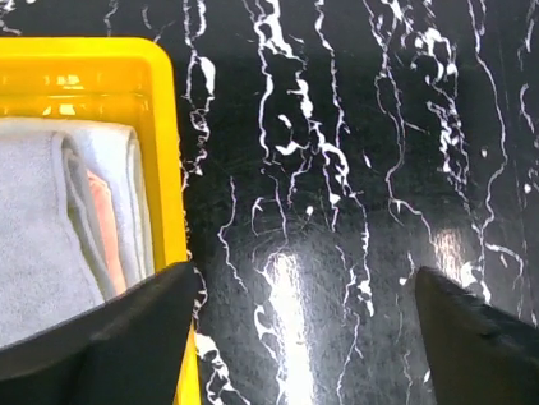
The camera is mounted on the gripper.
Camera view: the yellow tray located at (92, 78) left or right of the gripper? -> Hmm, left.
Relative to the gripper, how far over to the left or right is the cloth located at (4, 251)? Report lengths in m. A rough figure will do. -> 0.16 metres to the left or so.
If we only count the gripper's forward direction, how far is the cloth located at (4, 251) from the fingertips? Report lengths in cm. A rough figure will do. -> Still 7 centimetres.
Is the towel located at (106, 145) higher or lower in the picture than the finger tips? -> In the picture, the towel located at (106, 145) appears higher than the finger tips.
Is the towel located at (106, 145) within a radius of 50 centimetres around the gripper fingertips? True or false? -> true
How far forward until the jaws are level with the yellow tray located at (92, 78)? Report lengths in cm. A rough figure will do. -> Around 18 centimetres forward.
